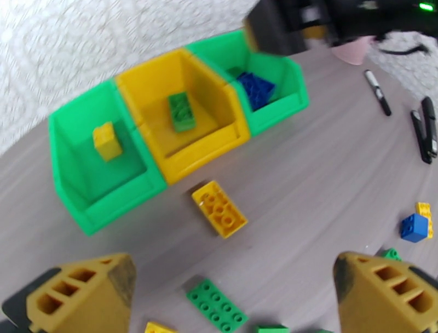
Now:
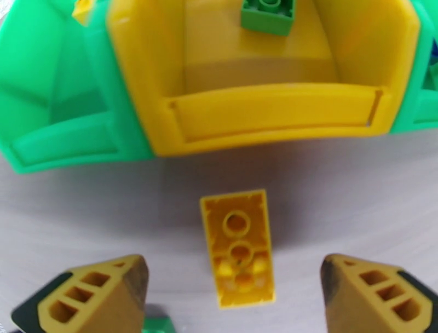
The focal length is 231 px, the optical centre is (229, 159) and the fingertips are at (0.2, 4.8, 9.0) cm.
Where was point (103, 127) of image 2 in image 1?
[146, 178]
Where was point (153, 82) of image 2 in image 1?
[161, 154]
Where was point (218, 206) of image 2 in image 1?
[200, 195]
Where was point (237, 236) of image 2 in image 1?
[214, 203]
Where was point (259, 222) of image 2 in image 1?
[219, 193]
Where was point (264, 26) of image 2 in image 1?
[184, 127]
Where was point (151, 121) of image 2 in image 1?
[164, 168]
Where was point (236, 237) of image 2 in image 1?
[214, 203]
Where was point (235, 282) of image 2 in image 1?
[225, 223]
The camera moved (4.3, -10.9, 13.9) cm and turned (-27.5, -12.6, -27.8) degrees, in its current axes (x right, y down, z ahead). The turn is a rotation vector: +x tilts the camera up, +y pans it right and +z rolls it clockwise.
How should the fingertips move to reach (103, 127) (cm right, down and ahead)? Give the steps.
Match in image 1: (146, 178)
Lens distortion: small
Without the rotation = (146, 178) rotated by (27.5, 12.6, 27.8) degrees = (222, 35)
Disparity in x = 222 − 103 = 119 px
Pixels from centre = 222 − 229 = -7 px
Depth = (focal length × move right − pixels from centre × move ahead) ÷ disparity = (231 × 4.3 − (-7) × 13.9) ÷ 119 = (993.3 − (-97.3)) ÷ 119 = 1090.6 ÷ 119 = 9.2 cm
Right of the camera ≈ -5.7 cm
Down from the camera ≈ -1.4 cm
From the fingertips = (right, down, depth) − fingertips = (-5.7, -1.4, 9.2) − (0.2, 4.8, 9.0) = (-5.9, -6.2, 0.2) cm
Between the fingers? no
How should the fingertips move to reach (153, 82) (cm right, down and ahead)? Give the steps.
Match in image 1: (161, 154)
Lens distortion: small
Without the rotation = (161, 154) rotated by (27.5, 12.6, 27.8) degrees = (247, 15)
Disparity in x = 247 − 153 = 94 px
Pixels from centre = 247 − 229 = 18 px
Depth = (focal length × move right − pixels from centre × move ahead) ÷ disparity = (231 × 4.3 − 18 × 13.9) ÷ 94 = (993.3 − 250.2) ÷ 94 = 743.1 ÷ 94 = 7.9 cm
Right of the camera ≈ -2.8 cm
Down from the camera ≈ -2.9 cm
From the fingertips = (right, down, depth) − fingertips = (-2.8, -2.9, 7.9) − (0.2, 4.8, 9.0) = (-3.0, -7.7, -1.1) cm
Between the fingers? no
